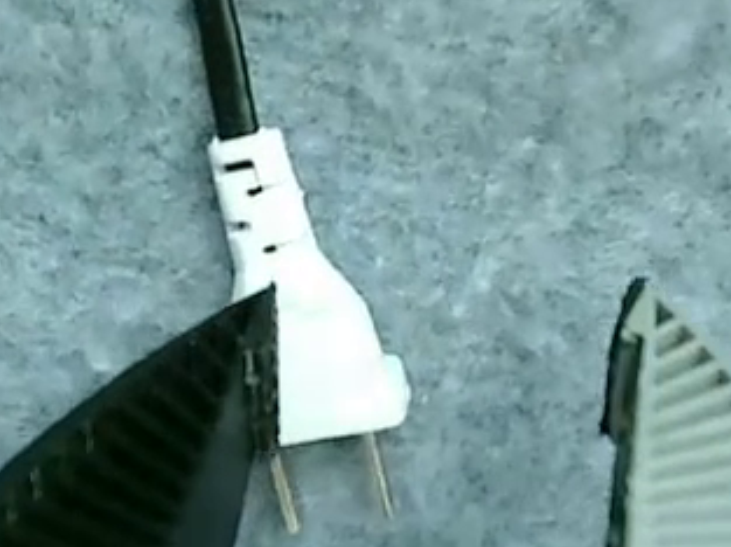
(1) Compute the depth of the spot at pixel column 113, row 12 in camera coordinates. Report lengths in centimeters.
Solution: Roughly 13.1 cm from the viewpoint.
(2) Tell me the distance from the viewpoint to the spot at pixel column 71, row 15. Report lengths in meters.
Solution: I'd estimate 0.130 m.
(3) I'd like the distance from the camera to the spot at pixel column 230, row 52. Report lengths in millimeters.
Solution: It's roughly 132 mm from the lens.
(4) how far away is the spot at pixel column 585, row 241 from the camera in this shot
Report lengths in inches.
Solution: Around 5.7 in.
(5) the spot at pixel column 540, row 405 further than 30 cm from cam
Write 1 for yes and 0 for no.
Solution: 0
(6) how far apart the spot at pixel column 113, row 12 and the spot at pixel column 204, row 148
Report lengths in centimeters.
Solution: Just about 2.1 cm.
